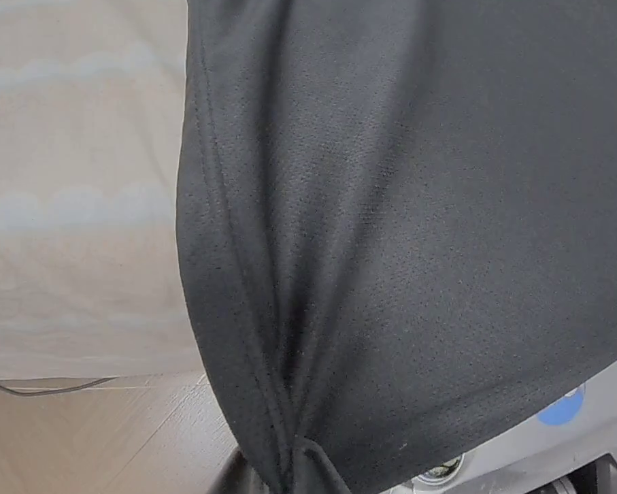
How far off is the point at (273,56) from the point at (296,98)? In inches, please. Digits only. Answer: 1.0
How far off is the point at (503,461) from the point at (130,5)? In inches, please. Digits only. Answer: 17.4
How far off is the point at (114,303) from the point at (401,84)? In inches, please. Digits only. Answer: 6.7
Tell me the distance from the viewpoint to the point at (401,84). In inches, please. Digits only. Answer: 6.3
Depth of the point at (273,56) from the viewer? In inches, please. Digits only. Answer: 6.0
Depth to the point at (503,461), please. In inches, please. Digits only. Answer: 10.5
